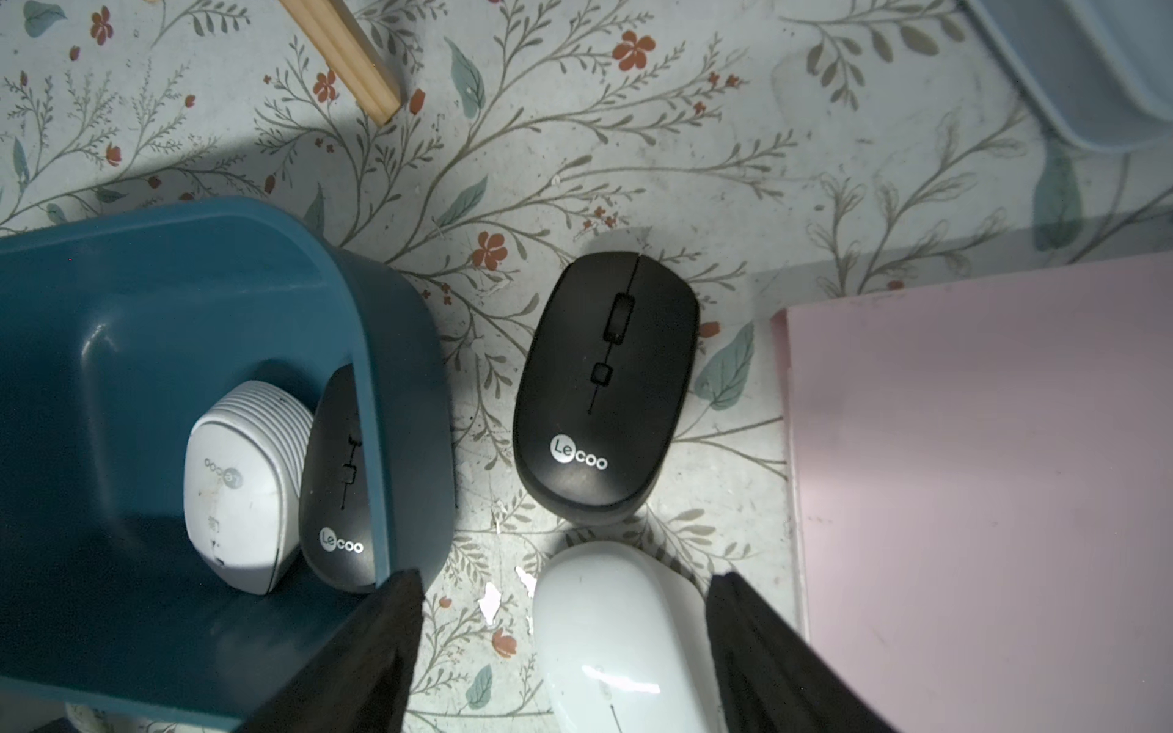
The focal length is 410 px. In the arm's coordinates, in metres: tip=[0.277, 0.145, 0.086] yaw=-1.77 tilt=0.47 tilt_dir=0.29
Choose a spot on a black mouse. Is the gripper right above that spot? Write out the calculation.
Black mouse: at (338, 481)
Going straight down, the gripper lands at: (604, 507)
Error right in the image ≈ -0.108 m
Error up in the image ≈ 0.000 m
Image right, in the arm's axes = (cos(yaw), sin(yaw)) = (cos(-1.77), sin(-1.77)) = (-0.198, -0.980)
Image up, in the arm's axes = (-sin(yaw), cos(yaw)) = (0.980, -0.198)
Move = error right × image right + error up × image up = -0.108 × (-0.198, -0.980) + 0.000 × (0.980, -0.198) = (0.021, 0.106) m
New position = tip + move = (0.277, 0.145) + (0.021, 0.106) = (0.298, 0.251) m
Length of the move = √(0.021² + 0.106²) = 0.108 m
Lined up (within 0.02 m)? 0.108 ≥ 0.02, so no
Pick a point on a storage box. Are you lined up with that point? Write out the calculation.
Storage box: at (126, 284)
Going straight down, the gripper lands at: (604, 507)
Error right in the image ≈ -0.232 m
Error up in the image ≈ 0.077 m
Image right, in the arm's axes = (cos(yaw), sin(yaw)) = (cos(-1.77), sin(-1.77)) = (-0.198, -0.980)
Image up, in the arm's axes = (-sin(yaw), cos(yaw)) = (0.980, -0.198)
Move = error right × image right + error up × image up = -0.232 × (-0.198, -0.980) + 0.077 × (0.980, -0.198) = (0.121, 0.212) m
New position = tip + move = (0.277, 0.145) + (0.121, 0.212) = (0.398, 0.357) m
Length of the move = √(0.121² + 0.212²) = 0.244 m
Lined up (within 0.02 m)? 0.244 ≥ 0.02, so no
